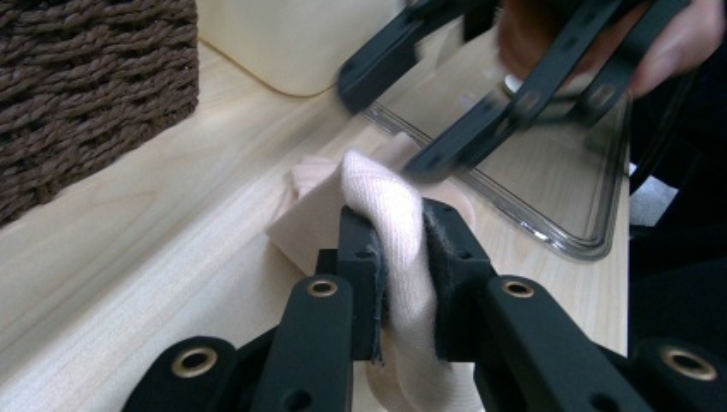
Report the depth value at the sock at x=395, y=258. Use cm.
8.5 cm
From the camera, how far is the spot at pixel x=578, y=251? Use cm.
22.5 cm
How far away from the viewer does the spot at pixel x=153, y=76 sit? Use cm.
16.3 cm
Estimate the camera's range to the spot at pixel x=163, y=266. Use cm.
14.9 cm
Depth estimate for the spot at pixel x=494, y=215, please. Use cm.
22.5 cm
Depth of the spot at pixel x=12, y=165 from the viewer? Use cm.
12.9 cm
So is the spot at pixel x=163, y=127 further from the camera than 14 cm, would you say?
yes
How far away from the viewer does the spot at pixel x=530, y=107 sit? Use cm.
12.4 cm
